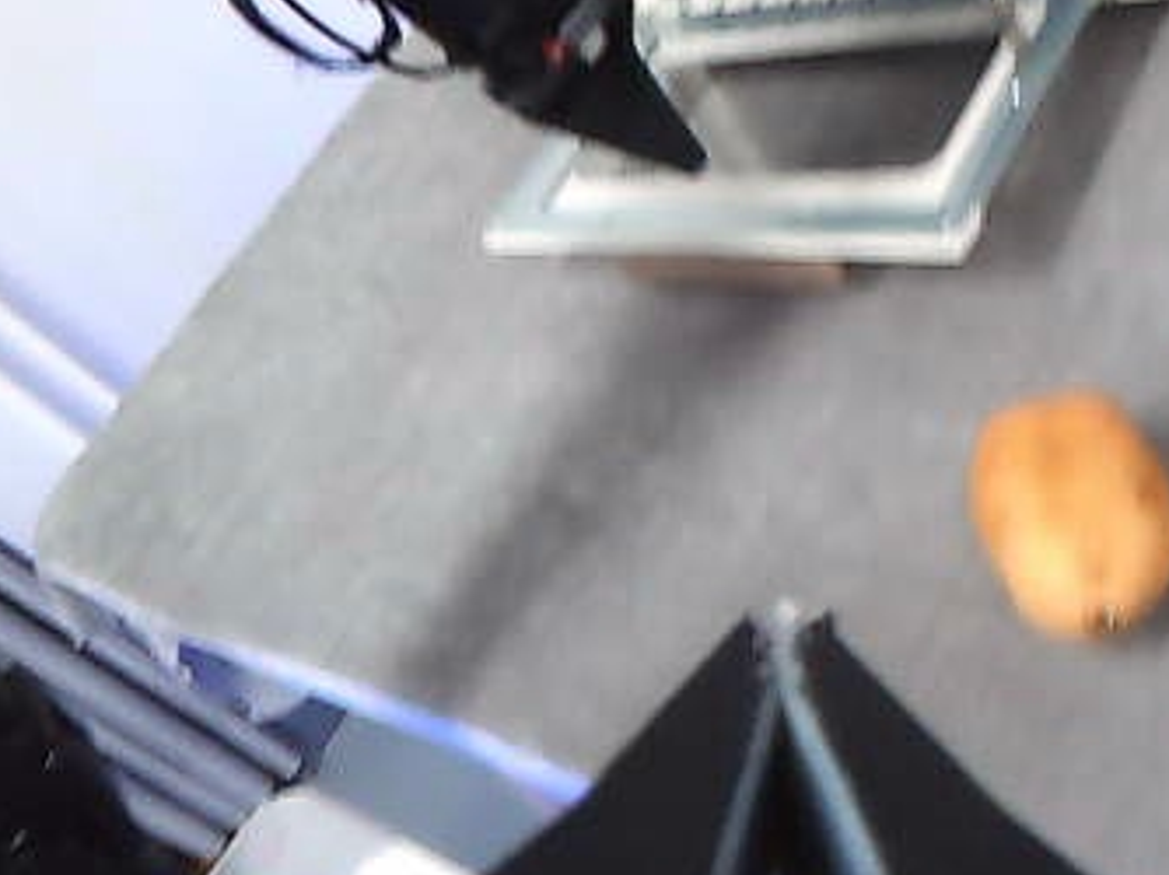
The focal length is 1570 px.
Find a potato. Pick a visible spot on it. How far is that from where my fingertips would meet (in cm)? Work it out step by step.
Where the fingertips would meet: pixel (793, 653), depth ≈ 13.4 cm
Potato: pixel (1076, 505), depth ≈ 48.9 cm
Ahead = object depth - fingertip depth = 48.9 - 13.4 = 35.5 cm
Right of the fingertips ≈ 8.7 cm
Down from the fingertips ≈ 2.3 cm
Distance = √(ahead² + right² + down²) = √(35.5² + 8.7² + 2.3²) = 36.6 cm
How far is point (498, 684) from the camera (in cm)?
65.1
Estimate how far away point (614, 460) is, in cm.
70.1
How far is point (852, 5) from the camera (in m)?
0.749
